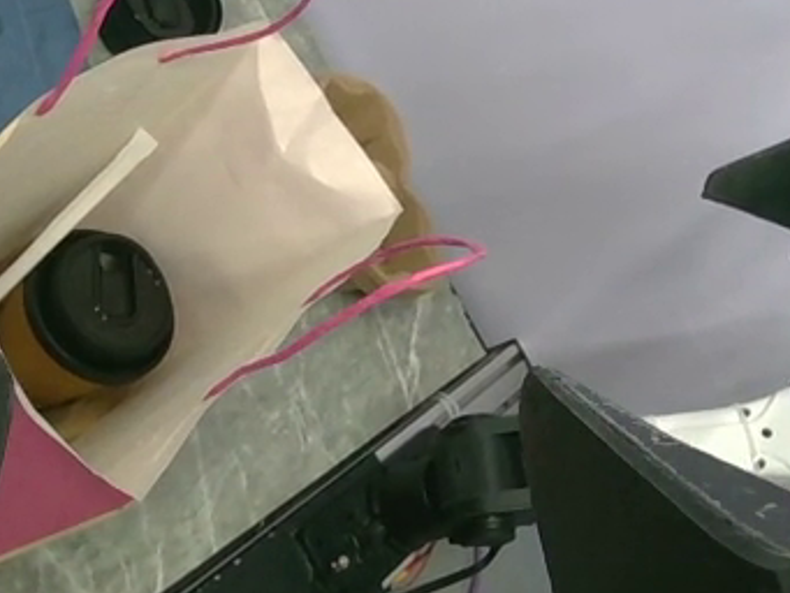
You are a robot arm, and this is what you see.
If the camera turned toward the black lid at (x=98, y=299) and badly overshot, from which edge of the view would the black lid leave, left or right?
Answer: right
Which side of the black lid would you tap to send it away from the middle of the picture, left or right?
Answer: right
